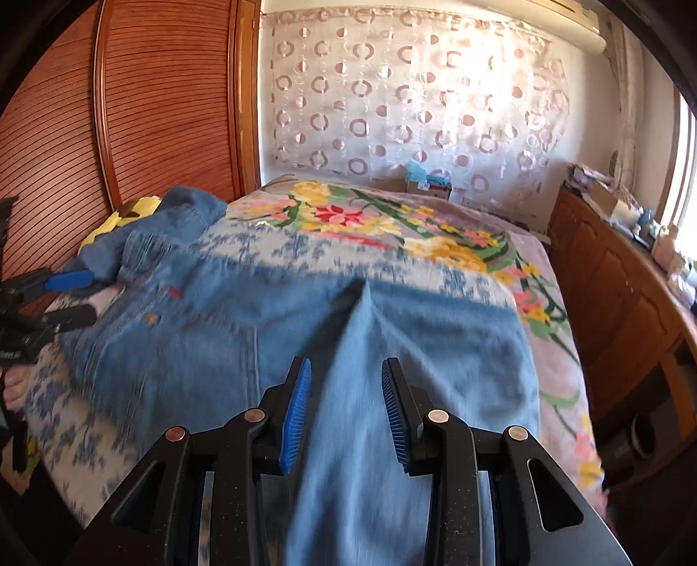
How far does the camera sit from the sheer curtain at 418,95?
=> I'd say 1.53 meters.
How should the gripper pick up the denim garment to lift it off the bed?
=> Pinch a fold of fabric and lift slowly.
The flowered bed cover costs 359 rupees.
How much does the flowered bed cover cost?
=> 359 rupees
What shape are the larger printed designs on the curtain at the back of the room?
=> The larger designs on the curtain are rings.
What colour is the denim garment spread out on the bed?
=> The denim garment is blue.
is point 550,226 behind point 431,441 depth-wise
Yes or no?
=> Yes
